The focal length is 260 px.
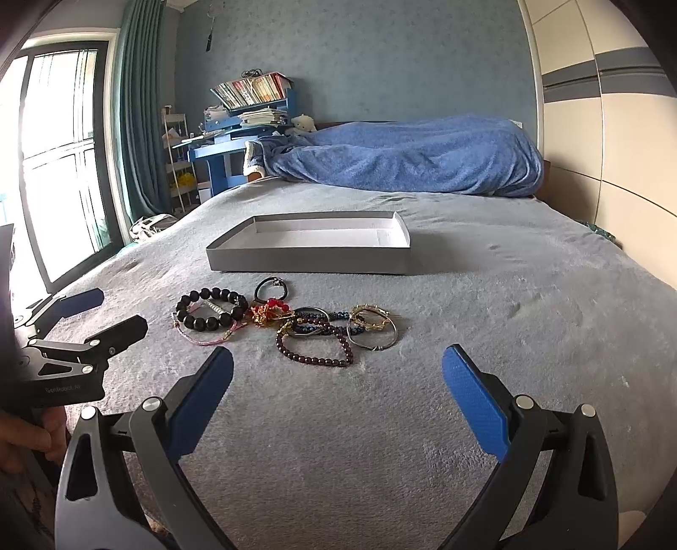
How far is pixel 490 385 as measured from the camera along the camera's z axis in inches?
2.90

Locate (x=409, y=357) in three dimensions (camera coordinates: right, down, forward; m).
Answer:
(0.061, 0.066, 0.203)

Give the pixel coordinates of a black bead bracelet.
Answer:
(212, 311)

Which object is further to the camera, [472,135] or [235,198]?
[472,135]

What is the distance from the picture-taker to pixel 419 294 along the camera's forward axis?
0.291 meters

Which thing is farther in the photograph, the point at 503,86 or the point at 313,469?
the point at 503,86

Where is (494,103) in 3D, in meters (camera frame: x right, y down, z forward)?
(1.181, -1.290, 1.338)

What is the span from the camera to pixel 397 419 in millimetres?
151

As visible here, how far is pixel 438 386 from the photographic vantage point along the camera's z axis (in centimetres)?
17.2

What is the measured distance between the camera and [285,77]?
149.9cm

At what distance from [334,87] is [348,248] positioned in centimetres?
184.5

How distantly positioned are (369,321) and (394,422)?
0.115 m

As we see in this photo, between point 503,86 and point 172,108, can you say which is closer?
point 503,86

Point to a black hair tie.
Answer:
(273, 288)

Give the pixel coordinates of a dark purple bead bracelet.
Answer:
(315,345)

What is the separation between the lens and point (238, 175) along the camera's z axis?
191.3 centimetres

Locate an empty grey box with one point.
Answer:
[309,260]

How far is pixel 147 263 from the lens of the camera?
414 millimetres

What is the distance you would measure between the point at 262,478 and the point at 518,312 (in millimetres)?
290

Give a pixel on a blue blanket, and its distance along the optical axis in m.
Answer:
(406, 157), 1.002 m

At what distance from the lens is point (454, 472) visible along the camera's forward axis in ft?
0.359

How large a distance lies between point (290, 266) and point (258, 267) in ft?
0.157
